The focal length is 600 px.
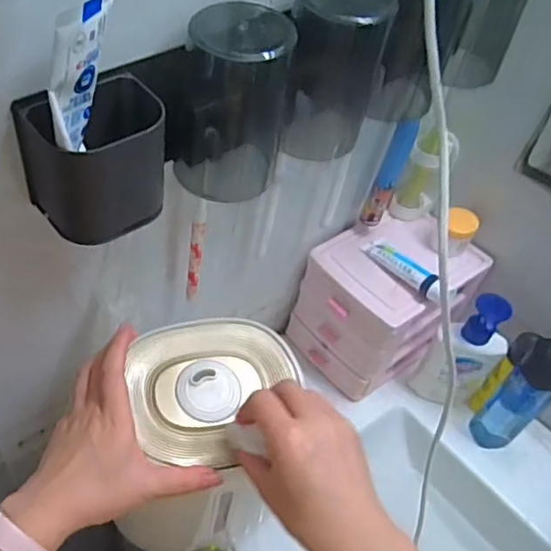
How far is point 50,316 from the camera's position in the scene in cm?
46.4

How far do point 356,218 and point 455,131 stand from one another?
0.441 ft

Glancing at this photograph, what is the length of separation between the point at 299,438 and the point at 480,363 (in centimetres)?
40.6

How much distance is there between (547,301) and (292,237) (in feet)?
0.95

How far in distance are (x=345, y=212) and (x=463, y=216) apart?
12.5 centimetres

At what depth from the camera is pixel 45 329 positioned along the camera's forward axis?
18.53 inches

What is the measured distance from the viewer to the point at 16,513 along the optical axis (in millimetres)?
357

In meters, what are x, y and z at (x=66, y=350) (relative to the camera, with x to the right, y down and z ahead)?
(-0.190, 0.069, 0.508)

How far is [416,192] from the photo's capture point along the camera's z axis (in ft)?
2.46

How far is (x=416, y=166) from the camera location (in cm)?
72.8

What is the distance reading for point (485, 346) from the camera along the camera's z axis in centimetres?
70.3

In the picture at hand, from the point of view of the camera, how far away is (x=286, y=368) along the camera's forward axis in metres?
0.48

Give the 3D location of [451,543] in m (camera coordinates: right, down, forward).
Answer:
(0.204, 0.327, 0.742)

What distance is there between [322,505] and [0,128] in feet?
0.96

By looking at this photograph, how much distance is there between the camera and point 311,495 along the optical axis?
35.8 centimetres

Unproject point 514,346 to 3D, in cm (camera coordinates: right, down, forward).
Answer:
(25.1, 8.3, 70.3)

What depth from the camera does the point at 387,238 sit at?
73.6cm

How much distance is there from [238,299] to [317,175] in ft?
0.53
